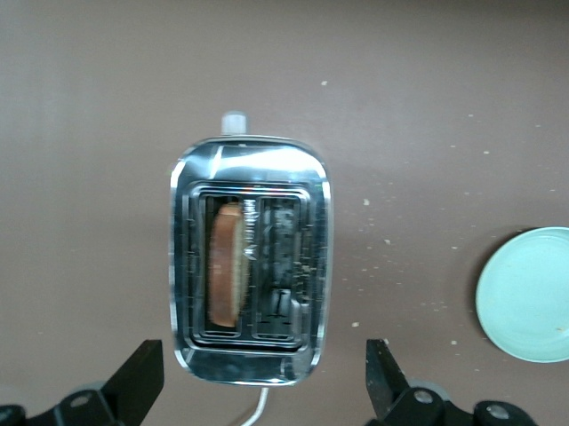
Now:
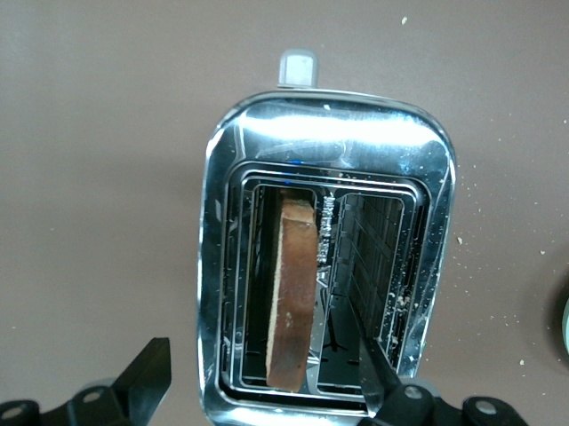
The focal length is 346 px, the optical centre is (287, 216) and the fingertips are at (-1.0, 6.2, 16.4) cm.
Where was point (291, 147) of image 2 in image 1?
[223, 170]
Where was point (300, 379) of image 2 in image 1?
[232, 316]
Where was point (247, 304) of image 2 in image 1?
[204, 276]
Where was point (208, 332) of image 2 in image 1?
[178, 296]
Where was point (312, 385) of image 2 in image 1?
[253, 334]
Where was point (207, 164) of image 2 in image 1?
[175, 184]
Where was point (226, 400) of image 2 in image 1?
[194, 348]
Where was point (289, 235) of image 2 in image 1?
[219, 221]
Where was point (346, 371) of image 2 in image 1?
[281, 327]
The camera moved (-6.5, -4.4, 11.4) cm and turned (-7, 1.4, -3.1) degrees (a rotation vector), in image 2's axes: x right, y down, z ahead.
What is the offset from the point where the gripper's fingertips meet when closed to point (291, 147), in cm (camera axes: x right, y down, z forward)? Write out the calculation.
Same point in image 1: (223, 170)
Lens distortion: small
Without the rotation = (223, 170) rotated by (7, -1.4, 3.1) degrees = (216, 122)
Shift in x = 216 - 291 = -75 px
Pixels from centre = 216 - 287 = -71 px
Depth = (focal length * move right - pixels from centre * move ahead) / shift = (346 * (-6.5) - (-71) * 11.4) / (-75) = (-2249 - (-809.4)) / (-75) = -1439.6 / (-75) = 19.2 cm
Right of the camera = (x - centre x) * depth / focal length = (291 - 287) * 19.2 / 346 = 0.2 cm
Down from the camera = (y - centre y) * depth / focal length = (147 - 216) * 19.2 / 346 = -3.8 cm
From the fingertips = (right, down, depth) - fingertips = (0.2, -3.8, 19.2) - (-1.0, 6.2, 16.4) = (1.2, -10.0, 2.8) cm
Would the fingertips close on that exact spot? no
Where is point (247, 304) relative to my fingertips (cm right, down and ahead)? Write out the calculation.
Same point in image 1: (204, 276)
Lens distortion: small
Without the rotation = (204, 276) rotated by (7, -1.4, 3.1) degrees = (194, 229)
Shift in y = 229 - 304 = -75 px
Pixels from centre = 229 - 216 = 13 px
Depth = (focal length * move down - pixels from centre * move ahead) / shift = (346 * (-4.4) - 13 * 11.4) / (-75) = (-1522.4 - 148.2) / (-75) = -1670.6 / (-75) = 22.3 cm
Right of the camera = (x - centre x) * depth / focal length = (247 - 287) * 22.3 / 346 = -2.6 cm
Down from the camera = (y - centre y) * depth / focal length = (304 - 216) * 22.3 / 346 = 5.7 cm
From the fingertips = (right, down, depth) - fingertips = (-2.6, 5.7, 22.3) - (-1.0, 6.2, 16.4) = (-1.6, -0.5, 5.9) cm
Would the fingertips close on that exact spot? no
